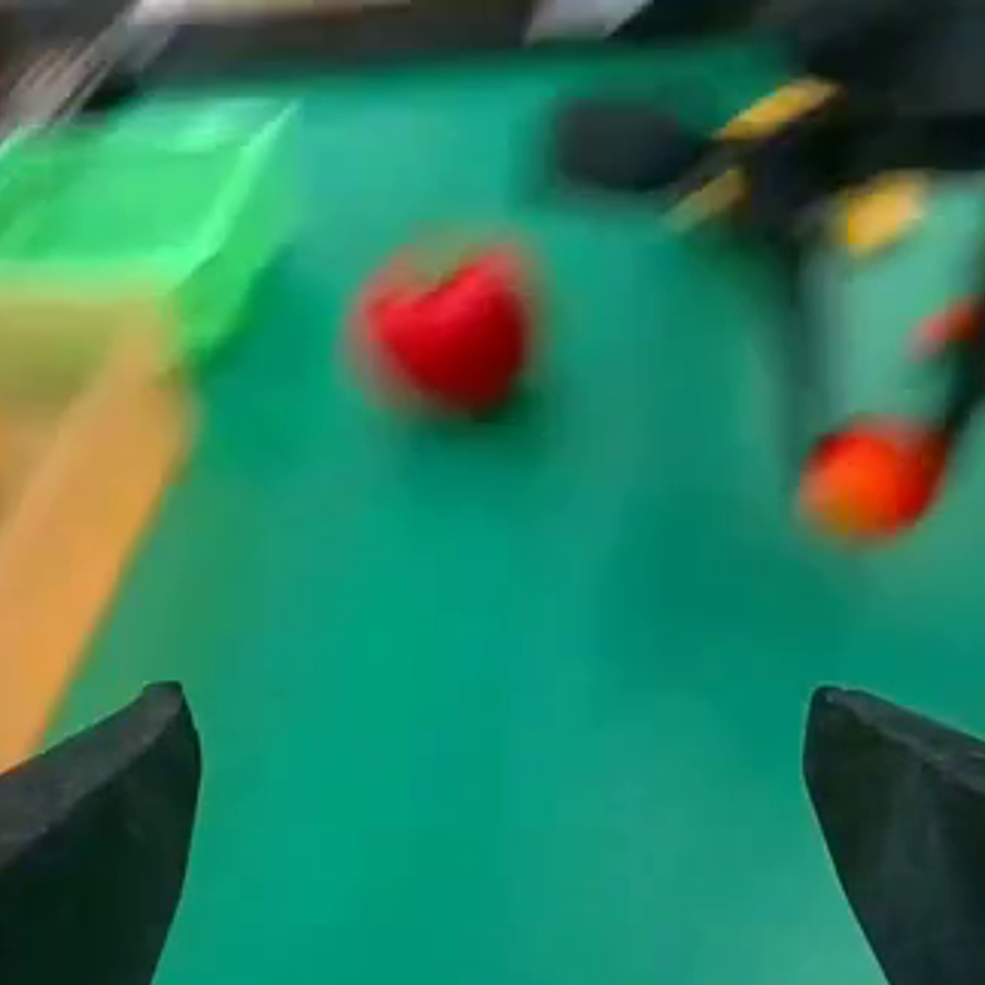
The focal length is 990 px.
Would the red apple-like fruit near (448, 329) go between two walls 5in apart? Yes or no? Yes.
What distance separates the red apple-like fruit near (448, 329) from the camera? 13.7in.
